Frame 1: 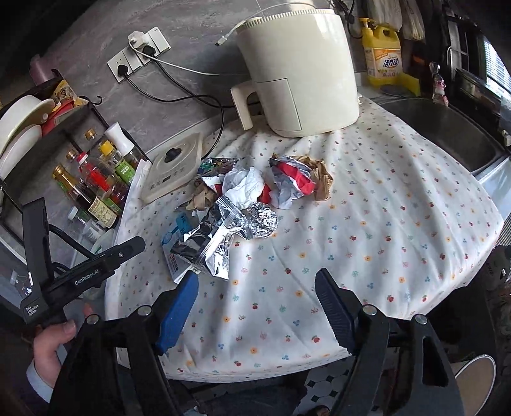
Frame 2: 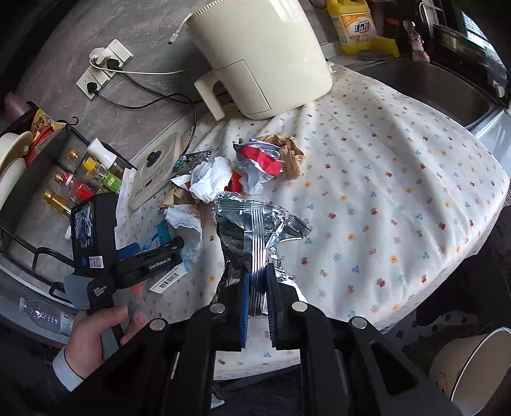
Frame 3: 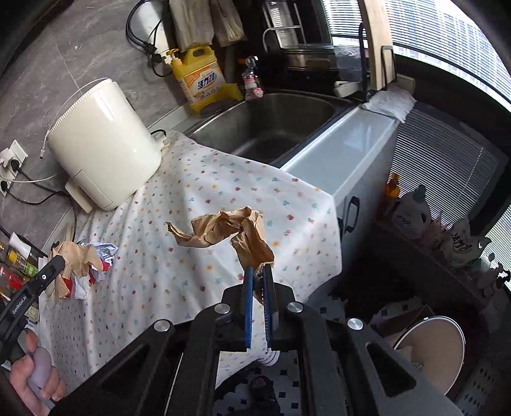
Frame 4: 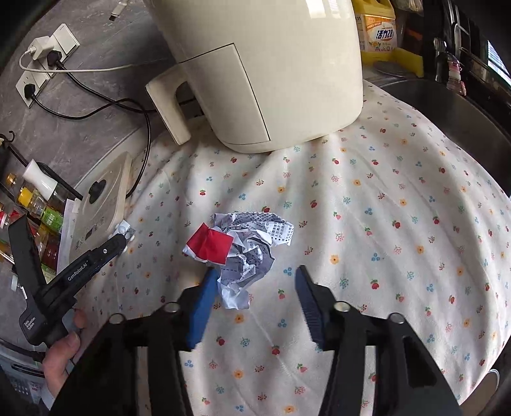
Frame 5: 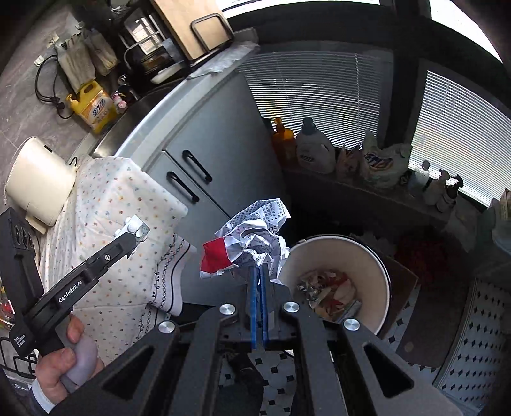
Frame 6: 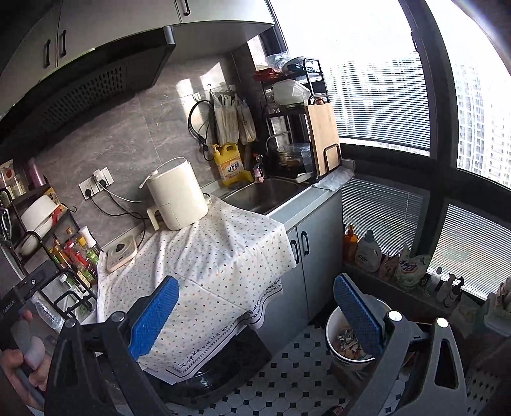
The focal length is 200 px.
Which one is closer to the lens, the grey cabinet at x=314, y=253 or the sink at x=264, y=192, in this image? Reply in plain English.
the grey cabinet
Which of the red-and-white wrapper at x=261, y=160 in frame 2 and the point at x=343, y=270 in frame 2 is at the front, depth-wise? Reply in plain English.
Pretty sure it's the point at x=343, y=270 in frame 2.
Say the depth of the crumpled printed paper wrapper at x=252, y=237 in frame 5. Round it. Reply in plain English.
The depth is 12 centimetres.
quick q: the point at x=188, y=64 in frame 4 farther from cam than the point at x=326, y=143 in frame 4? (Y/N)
N
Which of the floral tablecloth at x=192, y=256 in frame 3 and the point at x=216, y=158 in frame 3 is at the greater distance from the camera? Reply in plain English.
My answer is the point at x=216, y=158 in frame 3.
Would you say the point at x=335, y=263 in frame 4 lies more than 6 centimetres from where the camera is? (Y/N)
Y
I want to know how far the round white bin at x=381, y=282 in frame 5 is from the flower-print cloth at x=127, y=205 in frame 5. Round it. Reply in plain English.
Approximately 49 centimetres.
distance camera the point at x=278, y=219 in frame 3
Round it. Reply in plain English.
About 23 centimetres from the camera.
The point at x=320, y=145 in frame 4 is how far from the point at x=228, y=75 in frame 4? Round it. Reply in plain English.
12 centimetres or so.
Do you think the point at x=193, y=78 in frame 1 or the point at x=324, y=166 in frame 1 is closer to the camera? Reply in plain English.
Pretty sure it's the point at x=324, y=166 in frame 1.
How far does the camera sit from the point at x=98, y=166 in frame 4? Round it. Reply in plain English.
The camera is 34 centimetres from the point at x=98, y=166 in frame 4.
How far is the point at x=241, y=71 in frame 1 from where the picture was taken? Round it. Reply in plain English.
I'd say 43 centimetres.
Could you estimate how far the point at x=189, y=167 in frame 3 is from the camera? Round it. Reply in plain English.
It's roughly 34 centimetres from the lens.
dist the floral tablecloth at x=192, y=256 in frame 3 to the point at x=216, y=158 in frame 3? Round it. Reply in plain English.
19 centimetres or so.
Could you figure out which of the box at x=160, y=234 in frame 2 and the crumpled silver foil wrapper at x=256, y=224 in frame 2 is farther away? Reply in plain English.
The box is more distant.
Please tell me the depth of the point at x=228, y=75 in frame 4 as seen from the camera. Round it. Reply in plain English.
It's roughly 13 centimetres from the lens.
